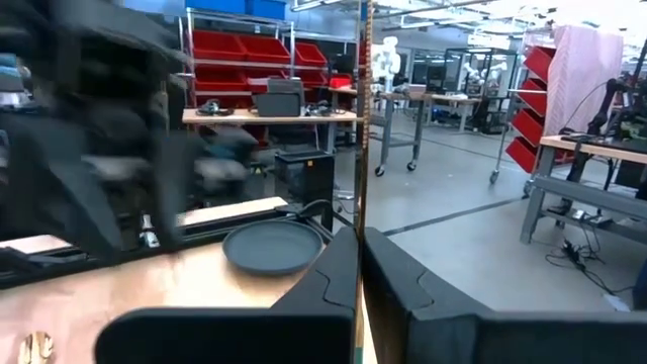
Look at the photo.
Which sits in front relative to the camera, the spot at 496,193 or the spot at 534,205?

spot at 534,205

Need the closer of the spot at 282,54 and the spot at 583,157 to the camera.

spot at 583,157

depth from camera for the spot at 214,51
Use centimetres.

341

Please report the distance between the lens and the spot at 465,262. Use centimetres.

227

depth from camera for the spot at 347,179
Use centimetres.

379

